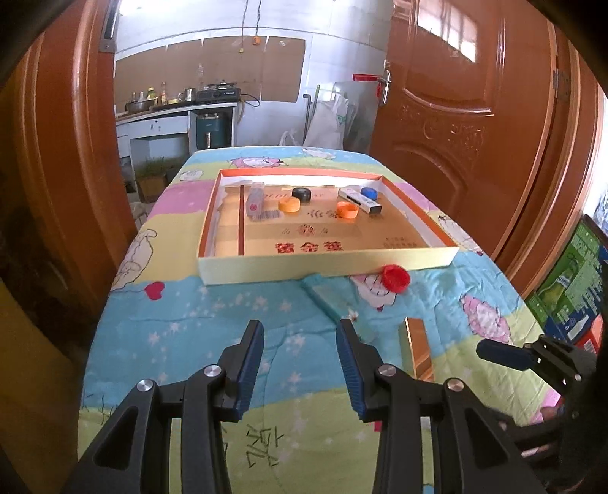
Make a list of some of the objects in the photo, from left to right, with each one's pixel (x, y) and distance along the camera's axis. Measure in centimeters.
- brown rectangular box: [151, 187], 150.4 cm
- black gas stove: [222, 92], 117.2 cm
- clear plastic bottle: [254, 206], 28.5 cm
- orange bottle cap: [290, 204], 30.1 cm
- black bottle cap: [304, 194], 33.8 cm
- white plastic bag: [326, 130], 133.5 cm
- orange bottle cap: [344, 209], 30.4 cm
- blue bottle cap: [371, 193], 37.2 cm
- red bottle cap: [395, 278], 23.4 cm
- brown rectangular box: [415, 349], 15.6 cm

